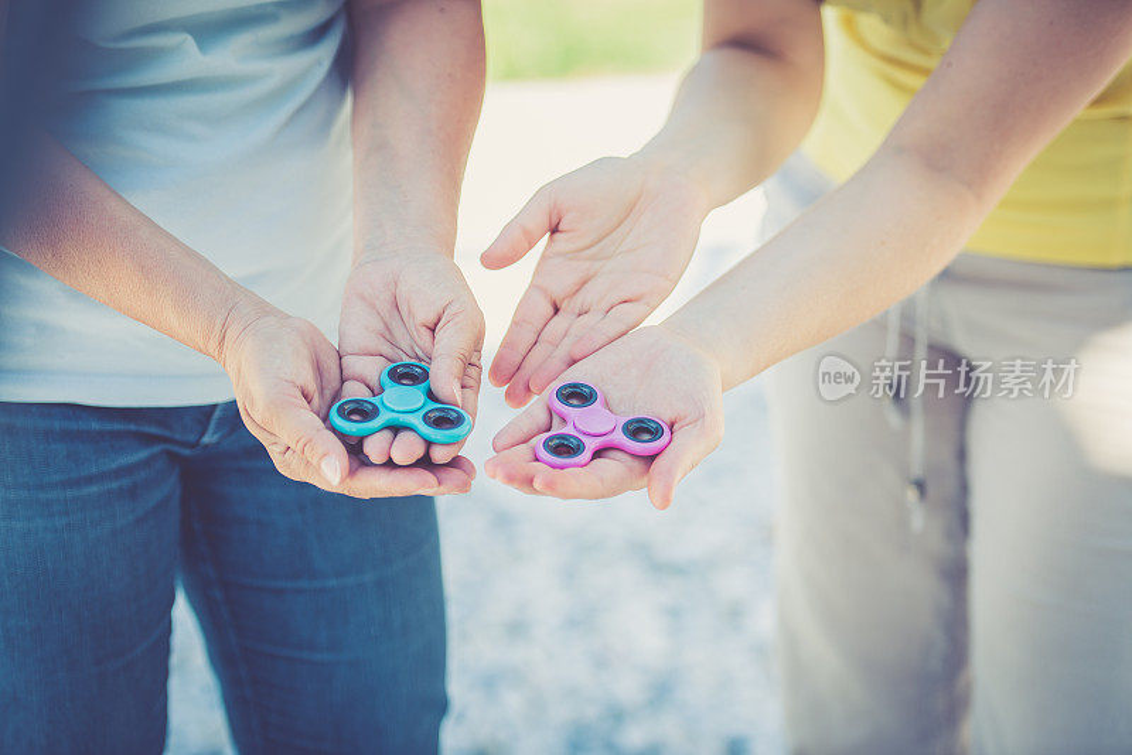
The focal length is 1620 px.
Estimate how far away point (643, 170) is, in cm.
111.5
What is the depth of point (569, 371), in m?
1.056
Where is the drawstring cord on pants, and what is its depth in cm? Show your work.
Position in the image: (916, 399)
Opposite edges: (913, 294), (916, 529)
Span in the image = √((916 - 913)² + (529 - 294)²) = 235 px
Real span ≈ 17.0 cm
Distance from the camera = focal length × real span / span in the image = 1620 × 17.0 / 235 = 117.2 cm
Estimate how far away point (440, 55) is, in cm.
107.9
